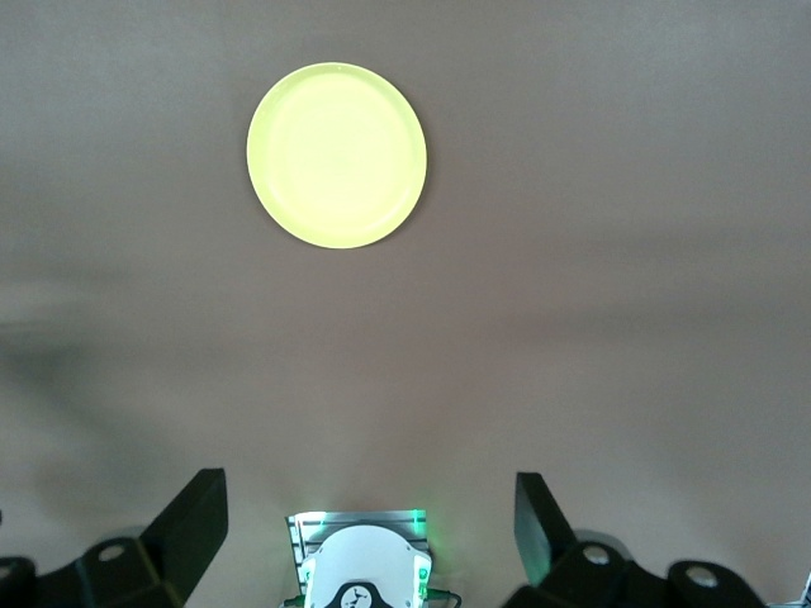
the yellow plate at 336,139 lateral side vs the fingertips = Left.
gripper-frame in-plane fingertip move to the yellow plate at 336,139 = 61 mm to the left / 191 mm up.
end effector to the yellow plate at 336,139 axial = 372 mm.
